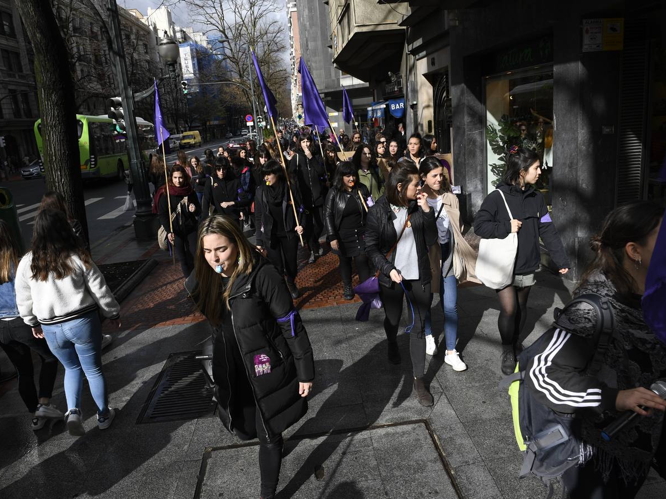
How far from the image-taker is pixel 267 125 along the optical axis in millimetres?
37973

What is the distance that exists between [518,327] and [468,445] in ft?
4.51

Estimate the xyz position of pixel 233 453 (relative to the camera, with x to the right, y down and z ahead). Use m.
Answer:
(-0.69, 1.43, 3.81)

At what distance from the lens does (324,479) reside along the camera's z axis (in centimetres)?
345

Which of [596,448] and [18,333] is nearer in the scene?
[596,448]

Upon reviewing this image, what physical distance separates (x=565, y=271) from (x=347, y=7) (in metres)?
12.7

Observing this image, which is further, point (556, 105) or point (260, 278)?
point (556, 105)

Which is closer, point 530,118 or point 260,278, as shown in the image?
point 260,278

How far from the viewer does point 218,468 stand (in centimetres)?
367

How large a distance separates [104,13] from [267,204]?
1952 inches

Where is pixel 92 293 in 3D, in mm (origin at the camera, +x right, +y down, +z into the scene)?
(-1781, 327, 4037)

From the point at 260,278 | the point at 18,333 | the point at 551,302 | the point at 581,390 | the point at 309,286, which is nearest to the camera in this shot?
the point at 581,390

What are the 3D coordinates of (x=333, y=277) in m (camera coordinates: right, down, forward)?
(0.00, 0.41, 8.00)

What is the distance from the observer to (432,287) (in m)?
4.46

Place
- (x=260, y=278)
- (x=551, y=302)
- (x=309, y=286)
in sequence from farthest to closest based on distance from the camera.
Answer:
(x=309, y=286)
(x=551, y=302)
(x=260, y=278)

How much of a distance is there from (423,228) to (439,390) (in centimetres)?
133

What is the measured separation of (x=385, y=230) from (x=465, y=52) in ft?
22.6

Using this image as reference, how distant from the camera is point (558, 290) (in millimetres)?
6529

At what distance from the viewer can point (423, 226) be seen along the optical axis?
4.26 metres

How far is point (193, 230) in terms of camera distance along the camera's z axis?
23.7 feet

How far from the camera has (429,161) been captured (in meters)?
4.71

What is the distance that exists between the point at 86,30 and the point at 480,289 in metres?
57.7

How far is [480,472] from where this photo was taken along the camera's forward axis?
11.0 ft
